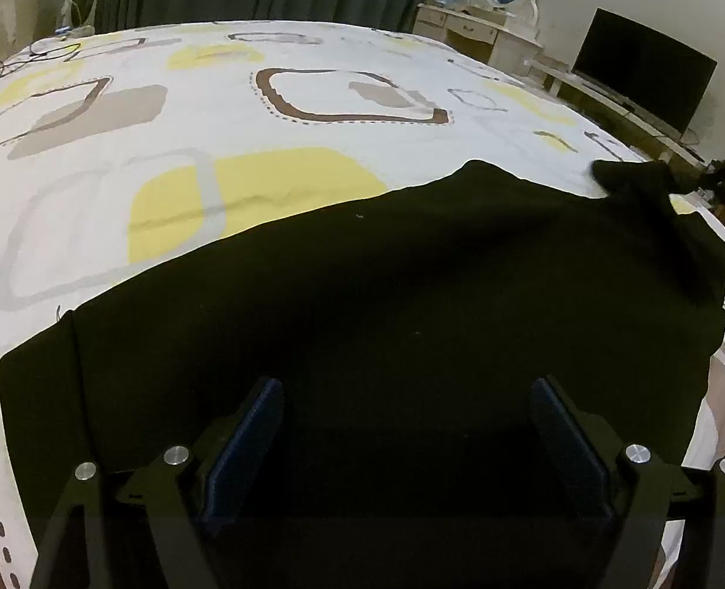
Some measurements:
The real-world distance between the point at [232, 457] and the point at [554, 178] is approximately 17.1 inches.
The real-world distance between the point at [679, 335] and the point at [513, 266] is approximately 5.5 inches.
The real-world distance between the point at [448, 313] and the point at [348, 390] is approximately 2.4 inches.
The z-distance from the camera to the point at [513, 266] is 7.6 inches.
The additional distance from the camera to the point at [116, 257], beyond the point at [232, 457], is 3.5 inches.
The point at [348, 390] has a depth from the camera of 4.9 inches.
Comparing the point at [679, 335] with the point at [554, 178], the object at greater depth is the point at [554, 178].
